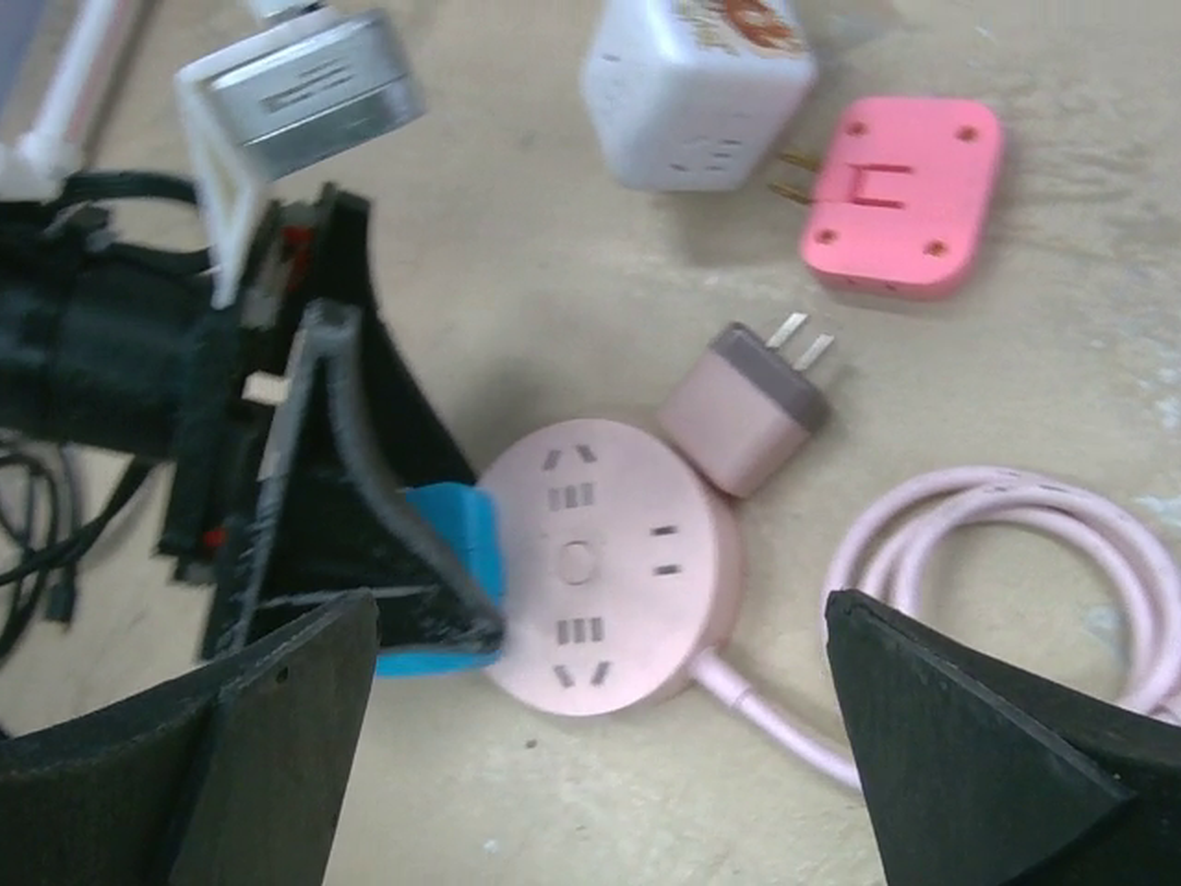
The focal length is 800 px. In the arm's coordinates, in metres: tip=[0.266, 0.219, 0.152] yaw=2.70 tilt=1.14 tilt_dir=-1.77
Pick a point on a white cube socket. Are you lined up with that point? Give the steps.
White cube socket: at (698, 72)
Where the gripper would land, going straight down: (788, 630)
Gap right in the picture ≈ 0.002 m
Gap up in the picture ≈ 0.160 m
Picture right, in the arm's axes = (cos(yaw), sin(yaw)) = (cos(2.70), sin(2.70)) = (-0.904, 0.427)
Picture up, in the arm's axes = (-sin(yaw), cos(yaw)) = (-0.427, -0.904)
Move = gap right · picture right + gap up · picture up = 0.002 · (-0.904, 0.427) + 0.160 · (-0.427, -0.904) = (-0.070, -0.144) m
Goal = tip + move = (0.266, 0.219) + (-0.070, -0.144) = (0.196, 0.075) m
Length of the move = √((-0.070)² + (-0.144)²) = 0.160 m
Lined up (within 0.02 m)? 0.160 ≥ 0.02, so no
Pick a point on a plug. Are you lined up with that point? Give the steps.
Plug: at (746, 410)
Where the gripper would land, going straight down: (788, 630)
Gap right in the picture ≈ -0.003 m
Gap up in the picture ≈ 0.068 m
Picture right, in the arm's axes = (cos(yaw), sin(yaw)) = (cos(2.70), sin(2.70)) = (-0.904, 0.427)
Picture up, in the arm's axes = (-sin(yaw), cos(yaw)) = (-0.427, -0.904)
Move = gap right · picture right + gap up · picture up = -0.003 · (-0.904, 0.427) + 0.068 · (-0.427, -0.904) = (-0.026, -0.063) m
Goal = tip + move = (0.266, 0.219) + (-0.026, -0.063) = (0.240, 0.156) m
Length of the move = √((-0.026)² + (-0.063)²) = 0.068 m
Lined up (within 0.02 m)? 0.068 ≥ 0.02, so no
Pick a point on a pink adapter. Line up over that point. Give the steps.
Pink adapter: at (899, 194)
Where the gripper would land, going straight down: (788, 630)
Gap right in the picture ≈ 0.050 m
Gap up in the picture ≈ 0.138 m
Picture right, in the arm's axes = (cos(yaw), sin(yaw)) = (cos(2.70), sin(2.70)) = (-0.904, 0.427)
Picture up, in the arm's axes = (-sin(yaw), cos(yaw)) = (-0.427, -0.904)
Move = gap right · picture right + gap up · picture up = 0.050 · (-0.904, 0.427) + 0.138 · (-0.427, -0.904) = (-0.104, -0.103) m
Goal = tip + move = (0.266, 0.219) + (-0.104, -0.103) = (0.162, 0.116) m
Length of the move = √((-0.104)² + (-0.103)²) = 0.146 m
Lined up before the move (within 0.02 m)? 0.146 ≥ 0.02, so no
